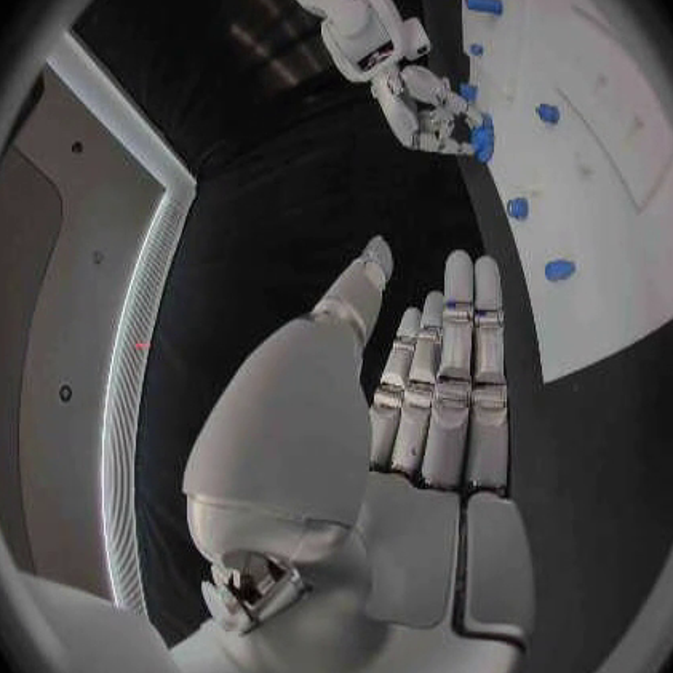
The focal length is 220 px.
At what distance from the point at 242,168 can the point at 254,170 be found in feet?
0.571

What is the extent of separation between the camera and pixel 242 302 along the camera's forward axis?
0.927 meters

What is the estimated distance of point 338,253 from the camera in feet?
2.715

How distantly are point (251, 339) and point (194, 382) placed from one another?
15.17 inches

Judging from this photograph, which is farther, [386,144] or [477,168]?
[386,144]

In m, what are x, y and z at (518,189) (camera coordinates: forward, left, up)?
(0.170, -0.204, 0.135)

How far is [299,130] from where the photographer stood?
3.946 feet

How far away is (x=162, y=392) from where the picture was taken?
0.984 meters

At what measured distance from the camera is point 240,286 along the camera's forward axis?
957 millimetres

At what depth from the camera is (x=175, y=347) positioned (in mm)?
1029

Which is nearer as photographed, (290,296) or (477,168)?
(477,168)

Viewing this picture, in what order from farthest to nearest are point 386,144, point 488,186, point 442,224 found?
point 386,144 > point 442,224 > point 488,186

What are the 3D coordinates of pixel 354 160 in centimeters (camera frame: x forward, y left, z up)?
(95.0, -8.3, 70.8)

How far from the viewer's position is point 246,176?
4.062 ft

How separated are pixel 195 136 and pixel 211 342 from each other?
136.8cm

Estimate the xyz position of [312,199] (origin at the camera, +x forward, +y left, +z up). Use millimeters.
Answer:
(960, 117, 530)

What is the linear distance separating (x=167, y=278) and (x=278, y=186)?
971 millimetres

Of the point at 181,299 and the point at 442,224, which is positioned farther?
the point at 181,299

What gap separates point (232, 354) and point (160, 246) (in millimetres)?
1072

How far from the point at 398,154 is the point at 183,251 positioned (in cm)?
146.1

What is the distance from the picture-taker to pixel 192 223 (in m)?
1.343

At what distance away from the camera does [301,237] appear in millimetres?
914

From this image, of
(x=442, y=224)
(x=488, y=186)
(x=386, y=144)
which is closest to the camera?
(x=488, y=186)
